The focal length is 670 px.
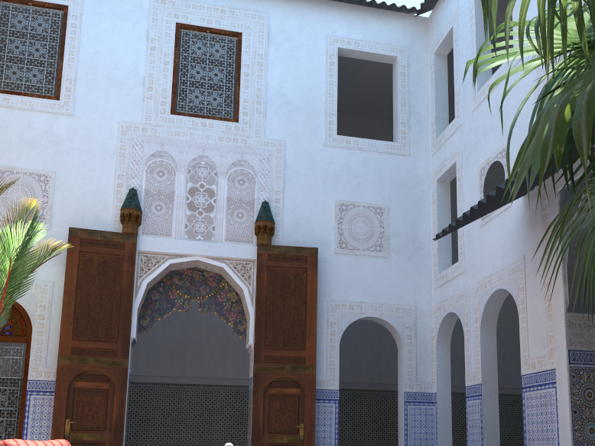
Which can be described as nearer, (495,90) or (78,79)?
(495,90)

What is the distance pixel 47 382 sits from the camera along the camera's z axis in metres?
5.68

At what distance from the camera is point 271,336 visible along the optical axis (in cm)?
608

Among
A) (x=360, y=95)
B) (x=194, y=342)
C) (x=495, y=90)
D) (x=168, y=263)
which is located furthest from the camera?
(x=360, y=95)

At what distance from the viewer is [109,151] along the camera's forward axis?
6.45 metres

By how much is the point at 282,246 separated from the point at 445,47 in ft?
9.03

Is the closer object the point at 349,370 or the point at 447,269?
the point at 447,269

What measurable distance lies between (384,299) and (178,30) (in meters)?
3.32

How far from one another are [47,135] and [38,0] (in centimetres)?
134

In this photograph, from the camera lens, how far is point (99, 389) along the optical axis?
18.6 ft

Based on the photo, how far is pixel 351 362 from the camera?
8.56 m

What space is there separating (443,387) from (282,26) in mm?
3998

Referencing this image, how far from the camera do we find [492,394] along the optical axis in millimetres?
5310

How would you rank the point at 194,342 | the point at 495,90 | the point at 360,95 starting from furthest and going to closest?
1. the point at 360,95
2. the point at 194,342
3. the point at 495,90

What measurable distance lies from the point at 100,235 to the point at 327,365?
7.72ft

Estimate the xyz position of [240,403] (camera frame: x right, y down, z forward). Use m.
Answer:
(-0.71, 2.23, 8.14)

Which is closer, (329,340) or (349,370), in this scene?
(329,340)

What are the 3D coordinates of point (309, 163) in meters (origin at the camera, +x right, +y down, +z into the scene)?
(0.12, -0.58, 6.80)

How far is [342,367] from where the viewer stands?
8.52 m

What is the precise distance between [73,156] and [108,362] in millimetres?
1934

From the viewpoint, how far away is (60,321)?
587 cm

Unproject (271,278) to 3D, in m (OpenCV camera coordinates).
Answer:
(-0.25, 0.52, 6.26)

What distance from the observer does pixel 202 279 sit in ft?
21.3
